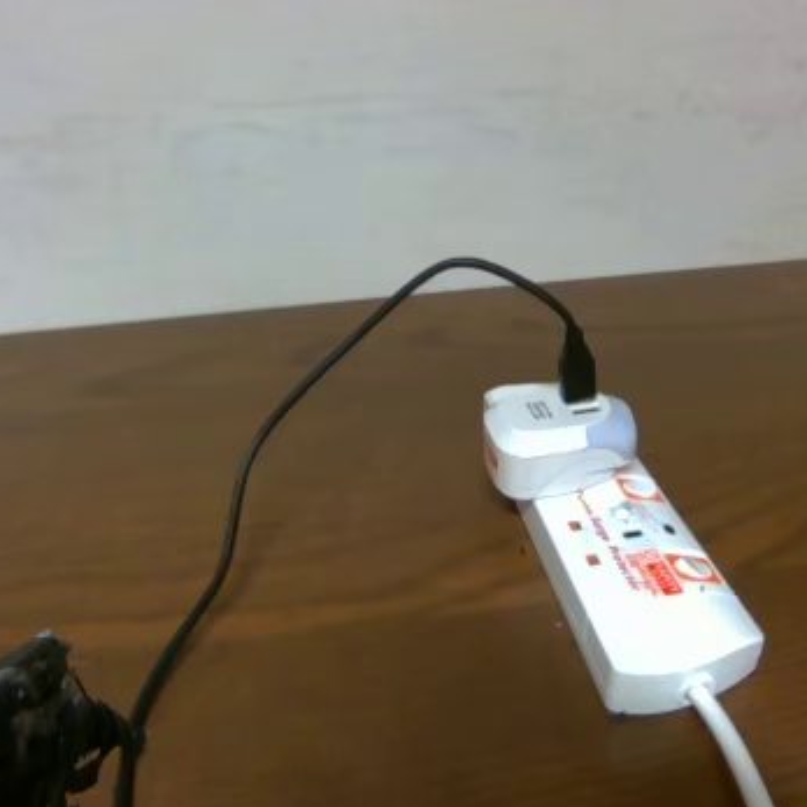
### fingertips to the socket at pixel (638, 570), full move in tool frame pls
right: 8.3 cm; down: 11.3 cm; forward: 18.1 cm

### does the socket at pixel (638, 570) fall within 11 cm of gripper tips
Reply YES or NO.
NO

